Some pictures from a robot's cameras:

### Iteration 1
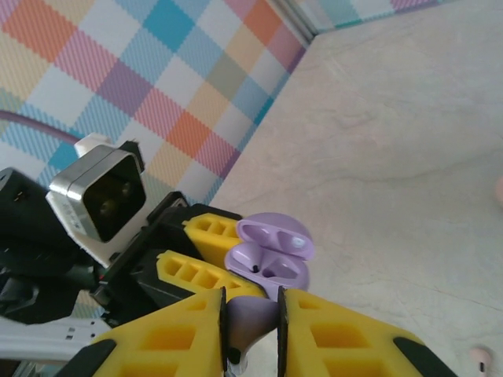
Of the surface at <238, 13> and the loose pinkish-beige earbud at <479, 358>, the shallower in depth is the loose pinkish-beige earbud at <479, 358>.

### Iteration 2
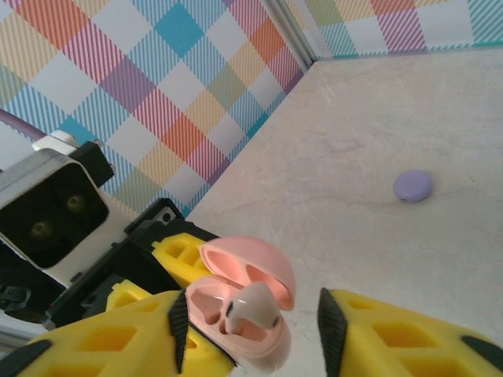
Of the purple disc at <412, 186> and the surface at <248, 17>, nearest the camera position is the purple disc at <412, 186>.
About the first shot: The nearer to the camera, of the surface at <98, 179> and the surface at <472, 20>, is the surface at <98, 179>.
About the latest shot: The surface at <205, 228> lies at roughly 70 centimeters from the camera.
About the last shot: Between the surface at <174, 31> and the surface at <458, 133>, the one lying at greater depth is the surface at <174, 31>.
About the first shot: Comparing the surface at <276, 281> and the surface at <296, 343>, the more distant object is the surface at <276, 281>.
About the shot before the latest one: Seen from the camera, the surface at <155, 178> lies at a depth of 74 centimeters.
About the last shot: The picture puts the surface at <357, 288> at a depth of 41 centimeters.
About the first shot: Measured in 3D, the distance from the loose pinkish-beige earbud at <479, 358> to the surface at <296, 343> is 32 centimeters.
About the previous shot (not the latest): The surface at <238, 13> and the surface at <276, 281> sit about 76 centimeters from each other.
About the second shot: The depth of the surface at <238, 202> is 68 centimeters.
